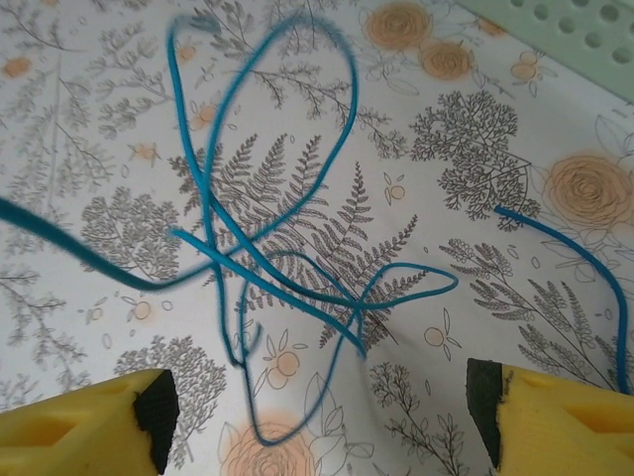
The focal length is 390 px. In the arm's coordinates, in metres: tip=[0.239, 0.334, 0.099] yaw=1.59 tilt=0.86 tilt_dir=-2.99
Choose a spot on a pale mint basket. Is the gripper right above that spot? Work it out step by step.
Pale mint basket: at (586, 35)
Where the gripper would land: (351, 394)
Gap right in the image ≈ 0.125 m
Gap up in the image ≈ 0.158 m
Image right, in the arm's axes = (cos(yaw), sin(yaw)) = (cos(1.59), sin(1.59)) = (-0.019, 1.000)
Image up, in the arm's axes = (-sin(yaw), cos(yaw)) = (-1.000, -0.019)
Move = gap right × image right + gap up × image up = 0.125 × (-0.019, 1.000) + 0.158 × (-1.000, -0.019) = (-0.160, 0.122) m
Target = tip + move = (0.239, 0.334) + (-0.160, 0.122) = (0.079, 0.456) m
Length of the move = √((-0.160)² + 0.122²) = 0.201 m
Lined up (within 0.02 m)? 0.201 ≥ 0.02, so no
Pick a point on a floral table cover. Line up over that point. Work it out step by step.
Floral table cover: at (472, 124)
Where the gripper would land: (351, 394)
Gap right in the image ≈ 0.072 m
Gap up in the image ≈ 0.133 m
Image right, in the arm's axes = (cos(yaw), sin(yaw)) = (cos(1.59), sin(1.59)) = (-0.019, 1.000)
Image up, in the arm's axes = (-sin(yaw), cos(yaw)) = (-1.000, -0.019)
Move = gap right × image right + gap up × image up = 0.072 × (-0.019, 1.000) + 0.133 × (-1.000, -0.019) = (-0.134, 0.069) m
Target = tip + move = (0.239, 0.334) + (-0.134, 0.069) = (0.105, 0.403) m
Length of the move = √((-0.134)² + 0.069²) = 0.151 m
Lined up already (within 0.02 m)? 0.151 ≥ 0.02, so no
